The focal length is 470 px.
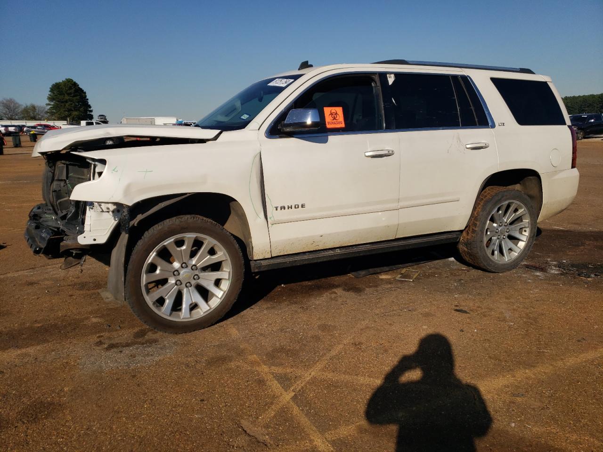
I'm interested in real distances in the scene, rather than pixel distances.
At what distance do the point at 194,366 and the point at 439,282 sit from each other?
8.94 feet

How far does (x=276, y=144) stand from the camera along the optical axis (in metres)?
3.74

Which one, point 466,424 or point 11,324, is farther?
point 11,324

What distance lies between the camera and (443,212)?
4.52 meters

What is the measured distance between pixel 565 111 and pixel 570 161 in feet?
1.83

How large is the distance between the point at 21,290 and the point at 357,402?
364 cm

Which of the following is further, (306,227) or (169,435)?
(306,227)

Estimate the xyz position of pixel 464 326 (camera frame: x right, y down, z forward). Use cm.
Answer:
(131, 81, 375)

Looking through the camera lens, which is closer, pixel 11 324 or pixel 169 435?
pixel 169 435

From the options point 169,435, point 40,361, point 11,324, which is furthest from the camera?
point 11,324

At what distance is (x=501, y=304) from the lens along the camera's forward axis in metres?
4.20

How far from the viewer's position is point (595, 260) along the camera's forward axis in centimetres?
546

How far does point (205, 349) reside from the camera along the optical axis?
3.43m

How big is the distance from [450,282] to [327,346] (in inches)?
76.4

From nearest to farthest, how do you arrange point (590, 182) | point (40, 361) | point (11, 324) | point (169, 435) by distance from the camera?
point (169, 435)
point (40, 361)
point (11, 324)
point (590, 182)

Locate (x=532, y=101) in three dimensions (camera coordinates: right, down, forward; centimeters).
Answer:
(252, -136, 511)

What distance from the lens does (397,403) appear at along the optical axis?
274 cm

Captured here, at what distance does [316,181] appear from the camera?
384 cm

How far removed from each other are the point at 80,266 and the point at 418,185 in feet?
12.1

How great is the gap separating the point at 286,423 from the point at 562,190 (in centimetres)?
425

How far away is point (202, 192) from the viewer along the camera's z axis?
3627 millimetres

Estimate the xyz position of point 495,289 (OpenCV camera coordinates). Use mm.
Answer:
(1912, 623, 4605)

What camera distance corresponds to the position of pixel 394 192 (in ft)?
13.8
